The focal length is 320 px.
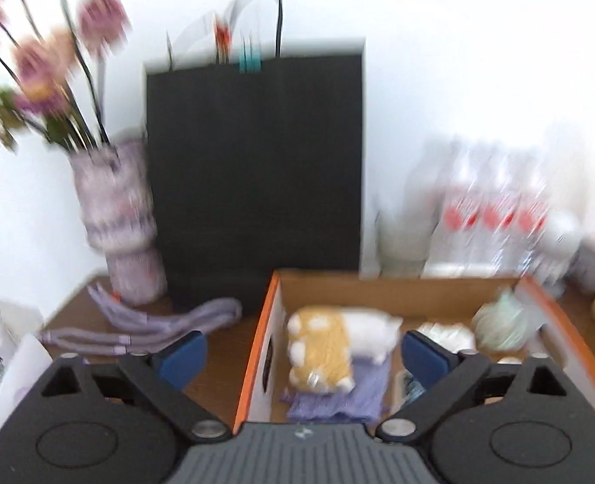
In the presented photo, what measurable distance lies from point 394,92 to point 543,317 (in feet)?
1.117

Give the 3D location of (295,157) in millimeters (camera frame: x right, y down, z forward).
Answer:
(-2, -88, 332)

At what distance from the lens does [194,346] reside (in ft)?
0.399

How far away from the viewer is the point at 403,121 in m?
0.402

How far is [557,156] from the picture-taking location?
385 mm

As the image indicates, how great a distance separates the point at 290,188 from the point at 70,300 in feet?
1.392

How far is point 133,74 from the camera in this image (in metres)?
0.395

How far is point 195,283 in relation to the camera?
40.8 centimetres

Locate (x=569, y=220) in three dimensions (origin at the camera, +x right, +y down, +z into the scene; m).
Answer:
(0.429, -0.039, 0.379)

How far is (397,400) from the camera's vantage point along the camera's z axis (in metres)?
0.279

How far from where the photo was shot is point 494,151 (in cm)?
38.0

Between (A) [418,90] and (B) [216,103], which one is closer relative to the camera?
(B) [216,103]

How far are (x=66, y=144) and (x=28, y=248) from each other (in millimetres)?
401

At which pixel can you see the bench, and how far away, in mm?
[220, 350], 360 mm

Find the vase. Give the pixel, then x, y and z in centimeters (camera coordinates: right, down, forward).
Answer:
[120, 224], at (-23.3, -2.5, 38.3)

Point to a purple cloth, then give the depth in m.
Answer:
(341,398), 0.269 m

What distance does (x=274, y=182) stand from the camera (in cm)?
34.7

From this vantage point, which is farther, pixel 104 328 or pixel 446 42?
pixel 104 328

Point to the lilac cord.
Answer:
(150, 333)

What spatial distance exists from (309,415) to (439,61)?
1.474 ft
